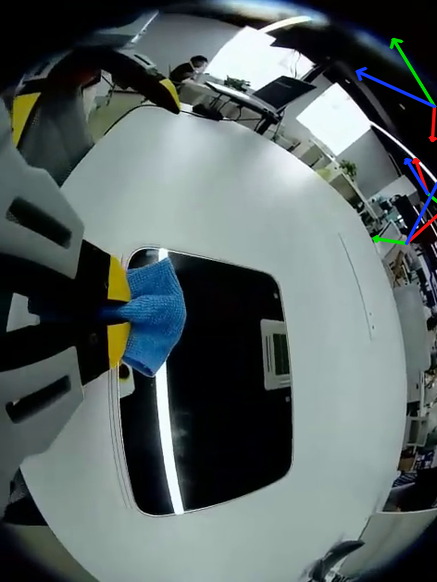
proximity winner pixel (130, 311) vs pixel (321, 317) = Pixel (130, 311)
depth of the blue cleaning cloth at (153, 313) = 10.9 cm
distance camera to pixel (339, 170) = 290.9 cm
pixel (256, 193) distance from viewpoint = 29.5 cm
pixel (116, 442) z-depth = 9.6 cm
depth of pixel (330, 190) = 67.9 cm
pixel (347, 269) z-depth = 38.5 cm
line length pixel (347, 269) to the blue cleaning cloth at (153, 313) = 44.4 cm
